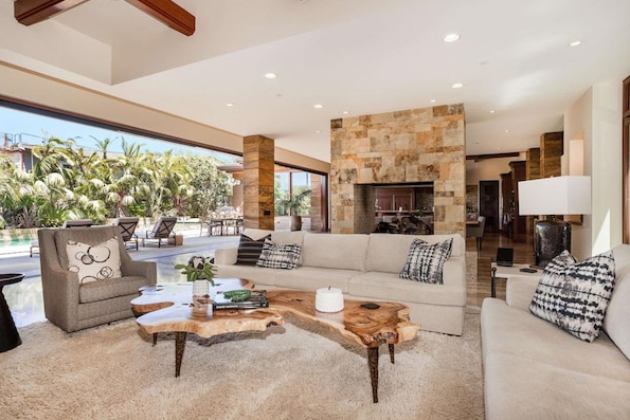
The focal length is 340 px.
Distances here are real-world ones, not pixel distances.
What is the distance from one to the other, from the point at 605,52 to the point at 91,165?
35.0ft

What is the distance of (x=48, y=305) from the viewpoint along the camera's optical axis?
3.10 m

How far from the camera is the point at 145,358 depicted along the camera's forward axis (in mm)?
2433

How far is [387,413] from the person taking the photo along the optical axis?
1.77m

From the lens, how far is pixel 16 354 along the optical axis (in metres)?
2.51

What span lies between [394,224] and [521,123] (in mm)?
3277

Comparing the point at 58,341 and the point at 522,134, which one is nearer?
the point at 58,341

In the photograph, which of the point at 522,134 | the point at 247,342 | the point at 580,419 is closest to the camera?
the point at 580,419

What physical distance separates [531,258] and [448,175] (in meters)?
2.58

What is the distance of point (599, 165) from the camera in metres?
4.56

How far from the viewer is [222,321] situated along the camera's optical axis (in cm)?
197

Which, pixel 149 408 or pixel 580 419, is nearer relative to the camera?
pixel 580 419

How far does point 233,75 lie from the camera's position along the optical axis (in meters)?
4.21

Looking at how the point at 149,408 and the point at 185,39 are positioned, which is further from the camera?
the point at 185,39

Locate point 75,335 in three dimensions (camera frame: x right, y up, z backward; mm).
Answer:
(-2044, -1076, -2875)

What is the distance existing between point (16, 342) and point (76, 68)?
3.03 metres

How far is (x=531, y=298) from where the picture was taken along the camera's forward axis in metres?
2.23

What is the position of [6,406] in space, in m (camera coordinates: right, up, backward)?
(-1.69, -1.08, -1.83)

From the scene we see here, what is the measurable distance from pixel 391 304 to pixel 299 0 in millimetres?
2806

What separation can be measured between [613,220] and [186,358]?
17.6 ft

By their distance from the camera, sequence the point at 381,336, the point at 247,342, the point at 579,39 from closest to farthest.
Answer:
the point at 381,336 → the point at 247,342 → the point at 579,39

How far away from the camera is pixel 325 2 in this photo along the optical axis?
3.04m

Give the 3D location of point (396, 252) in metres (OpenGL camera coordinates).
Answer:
(0.83, -0.43, -3.47)
